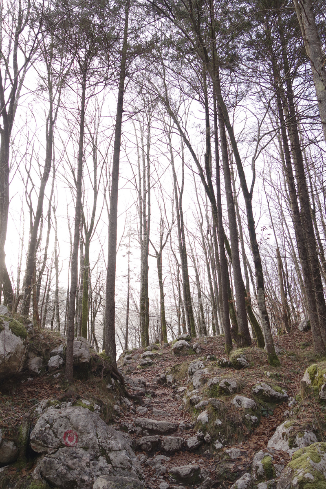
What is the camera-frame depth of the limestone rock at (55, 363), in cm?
461.3
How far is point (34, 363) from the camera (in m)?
4.512
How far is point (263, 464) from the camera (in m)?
2.920
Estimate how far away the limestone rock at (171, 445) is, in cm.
396.1
